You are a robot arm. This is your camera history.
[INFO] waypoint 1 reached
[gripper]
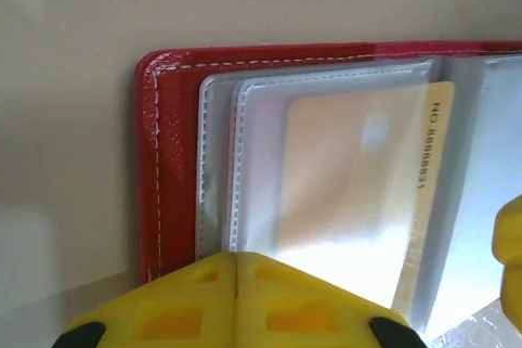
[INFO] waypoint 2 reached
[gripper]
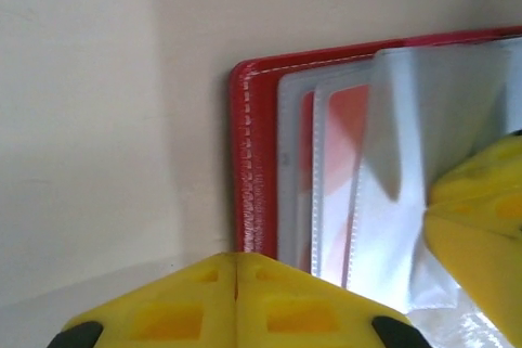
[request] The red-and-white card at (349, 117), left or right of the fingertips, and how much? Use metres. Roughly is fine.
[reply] Probably 0.03 meters right.
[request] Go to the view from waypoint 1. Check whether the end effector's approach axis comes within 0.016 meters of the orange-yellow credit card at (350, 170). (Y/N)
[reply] N.
